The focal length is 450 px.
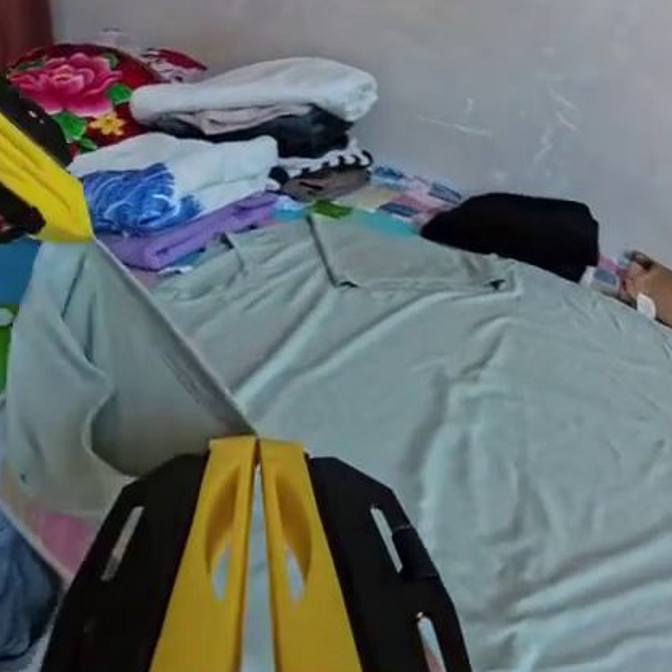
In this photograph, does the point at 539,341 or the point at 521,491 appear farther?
the point at 539,341

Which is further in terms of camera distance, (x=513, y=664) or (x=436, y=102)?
(x=436, y=102)

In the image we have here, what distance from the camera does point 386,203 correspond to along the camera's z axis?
1141 millimetres

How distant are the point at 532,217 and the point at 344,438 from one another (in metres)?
0.759

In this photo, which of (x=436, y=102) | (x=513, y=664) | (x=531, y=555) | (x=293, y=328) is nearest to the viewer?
(x=513, y=664)

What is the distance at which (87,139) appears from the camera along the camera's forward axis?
3.327ft

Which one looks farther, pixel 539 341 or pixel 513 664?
pixel 539 341

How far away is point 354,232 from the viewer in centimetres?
92.5

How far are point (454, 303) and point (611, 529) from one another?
0.420m

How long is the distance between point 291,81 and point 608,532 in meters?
0.993

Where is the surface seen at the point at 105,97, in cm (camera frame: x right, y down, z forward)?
(-58.1, -68.3, 107.3)

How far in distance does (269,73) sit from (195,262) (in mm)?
543

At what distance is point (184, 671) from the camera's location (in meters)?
0.051

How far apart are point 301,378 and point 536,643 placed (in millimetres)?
367

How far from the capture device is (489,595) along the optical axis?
0.325 m

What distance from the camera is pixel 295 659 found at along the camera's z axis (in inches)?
2.24

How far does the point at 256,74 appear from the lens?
1.006m

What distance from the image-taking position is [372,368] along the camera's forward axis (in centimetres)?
56.2

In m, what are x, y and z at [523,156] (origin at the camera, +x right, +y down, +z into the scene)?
(0.509, -0.496, 1.175)

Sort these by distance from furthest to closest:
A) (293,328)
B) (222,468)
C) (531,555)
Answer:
(293,328)
(531,555)
(222,468)

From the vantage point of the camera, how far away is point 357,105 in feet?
3.326

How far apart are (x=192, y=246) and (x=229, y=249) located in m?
0.067

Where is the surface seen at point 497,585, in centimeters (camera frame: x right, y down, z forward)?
(14.5, 19.9, 33.3)
